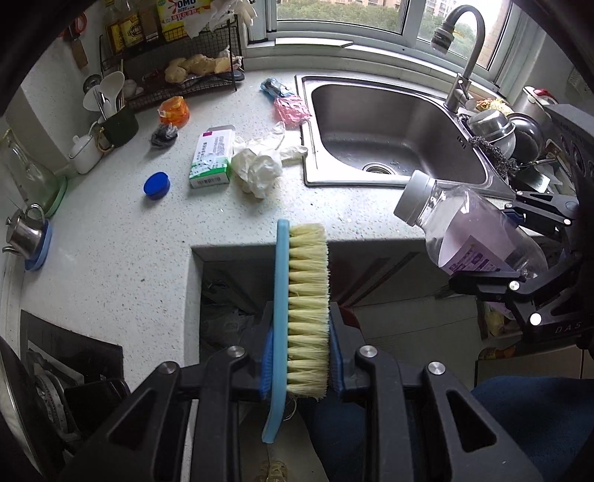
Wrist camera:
quick check: the orange wrapper at [174, 111] or the blue lid at [157, 185] closer to cam? -> The blue lid.
quick check: the bottle at [463, 230] or the steel sink at [390, 125] closer to cam? -> The bottle.
quick check: the point at [395, 331] or the blue scrub brush at [297, 296] closer to cam? -> The blue scrub brush at [297, 296].
quick check: the green-white carton at [211, 156] or the tall faucet at [460, 92] closer to cam? -> The green-white carton.
quick check: the point at [423, 339] or the point at [298, 101] closer to cam? -> The point at [298, 101].
quick check: the pink wrapper at [291, 109] or the point at [136, 113] closer to cam? -> The pink wrapper at [291, 109].
Could you estimate how far the point at [330, 71] is from the camera? Give it in mm. -> Approximately 507 mm.
Which one is more distant from the lens: the point at [178, 286] or the point at [479, 309]? -> The point at [479, 309].
